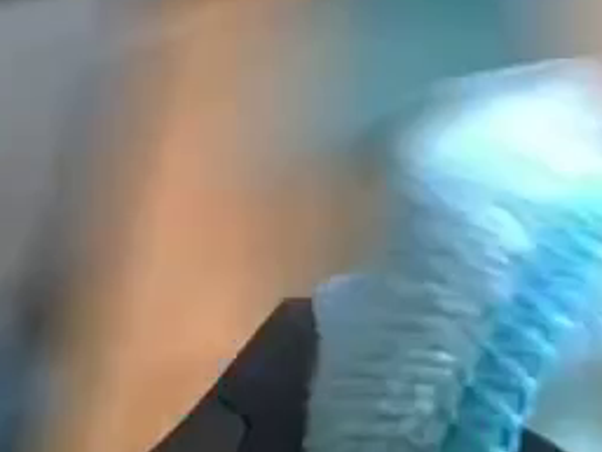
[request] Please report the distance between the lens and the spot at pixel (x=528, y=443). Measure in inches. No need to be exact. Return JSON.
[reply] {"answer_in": 3}
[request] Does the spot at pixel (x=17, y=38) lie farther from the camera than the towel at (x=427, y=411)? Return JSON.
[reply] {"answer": true}
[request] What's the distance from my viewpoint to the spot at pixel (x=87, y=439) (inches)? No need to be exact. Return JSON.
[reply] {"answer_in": 20}
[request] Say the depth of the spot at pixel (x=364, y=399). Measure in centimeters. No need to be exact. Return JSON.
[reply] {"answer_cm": 8}
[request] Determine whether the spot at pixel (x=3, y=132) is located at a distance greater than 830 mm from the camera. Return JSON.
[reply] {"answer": true}
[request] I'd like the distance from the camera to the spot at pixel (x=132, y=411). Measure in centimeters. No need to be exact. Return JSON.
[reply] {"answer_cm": 53}
